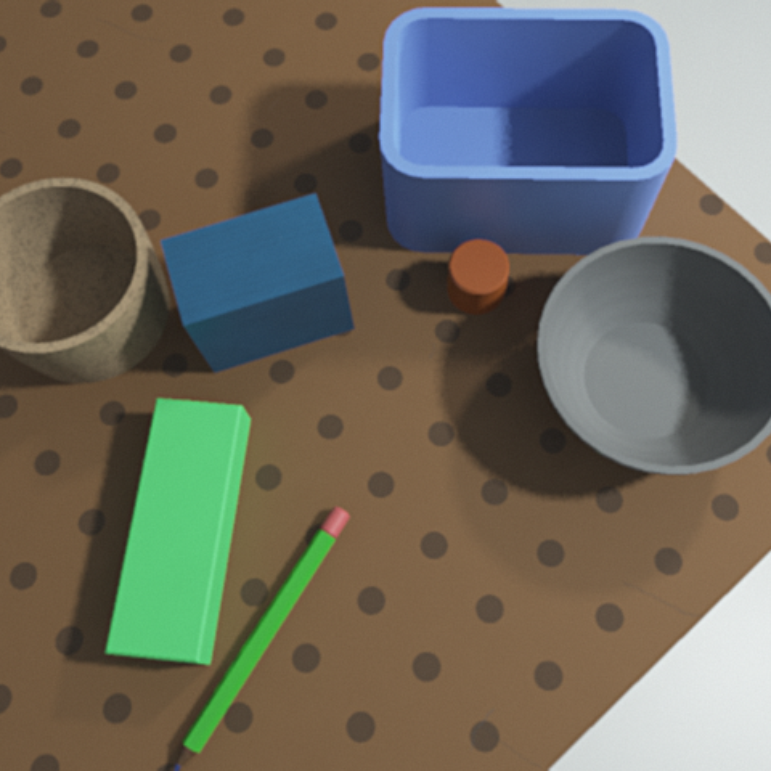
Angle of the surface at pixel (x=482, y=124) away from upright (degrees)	90
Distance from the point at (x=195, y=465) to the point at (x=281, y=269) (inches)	3.4
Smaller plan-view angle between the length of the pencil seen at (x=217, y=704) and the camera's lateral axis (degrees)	58
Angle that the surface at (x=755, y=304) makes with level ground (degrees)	76
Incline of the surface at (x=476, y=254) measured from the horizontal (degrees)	0
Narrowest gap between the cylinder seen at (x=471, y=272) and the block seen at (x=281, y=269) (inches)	1.8
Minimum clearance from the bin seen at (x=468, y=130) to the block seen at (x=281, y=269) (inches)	1.2
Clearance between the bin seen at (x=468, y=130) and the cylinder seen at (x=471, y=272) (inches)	0.2
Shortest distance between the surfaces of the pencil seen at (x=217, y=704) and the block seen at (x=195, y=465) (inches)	0.3
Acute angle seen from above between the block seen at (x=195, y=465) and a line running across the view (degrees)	84
